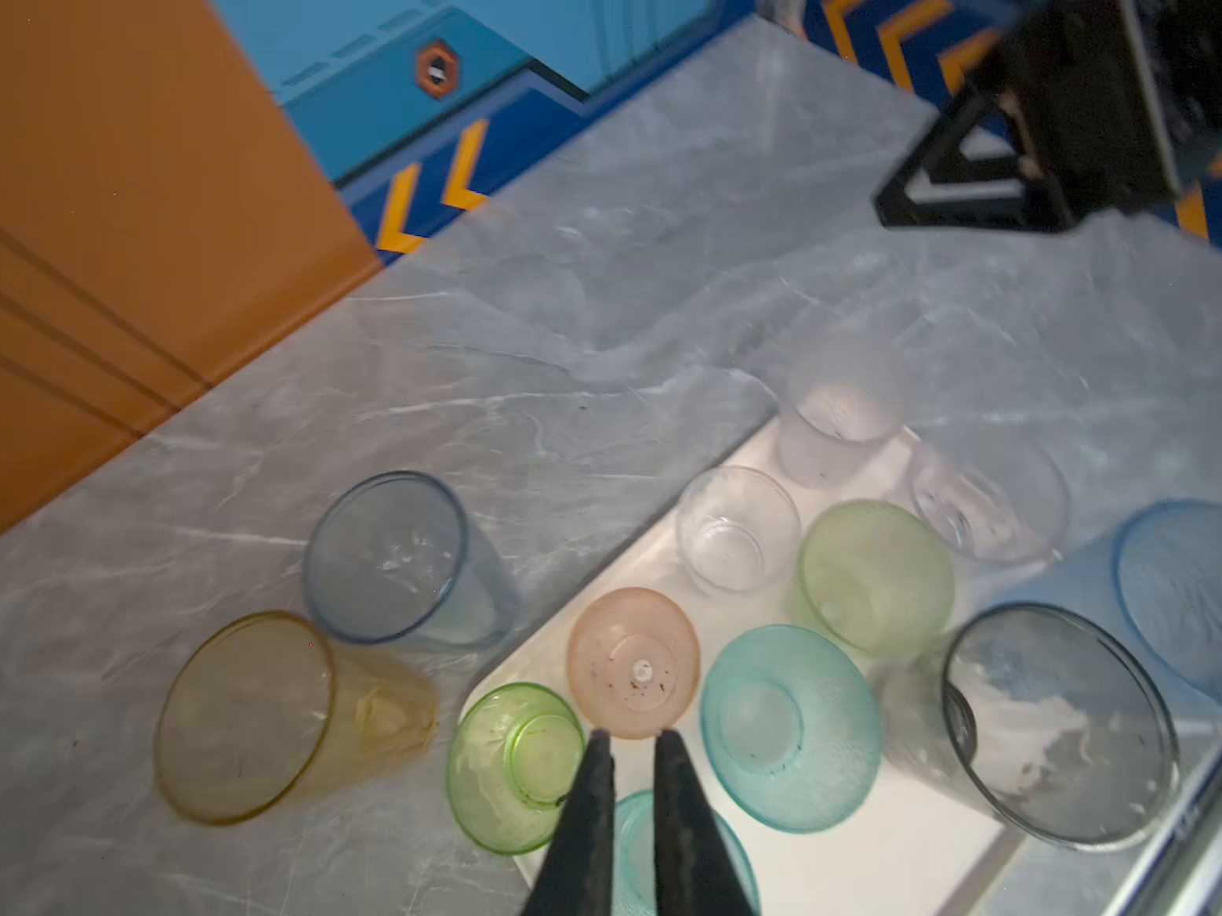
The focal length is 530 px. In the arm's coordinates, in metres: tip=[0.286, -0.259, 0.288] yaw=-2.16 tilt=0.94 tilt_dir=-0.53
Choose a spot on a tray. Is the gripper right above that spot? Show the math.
Tray: pixel (896, 873)
Going straight down, the gripper lands at: (667, 753)
Error right in the picture ~ 0.129 m
Error up in the picture ~ -0.058 m
Picture right, in the arm's axes = (cos(yaw), sin(yaw)) = (cos(-2.16), sin(-2.16)) = (-0.556, -0.831)
Picture up, in the arm's axes = (-sin(yaw), cos(yaw)) = (0.831, -0.556)
Move = error right * picture right + error up * picture up = 0.129 * (-0.556, -0.831) + (-0.058) * (0.831, -0.556) = (-0.120, -0.075) m
New position = tip + move = (0.286, -0.259) + (-0.120, -0.075) = (0.166, -0.334) m
Length of the move = sqrt((-0.120)**2 + (-0.075)**2) = 0.142 m
Lined up (within 0.02 m)? 0.142 >= 0.02, so no
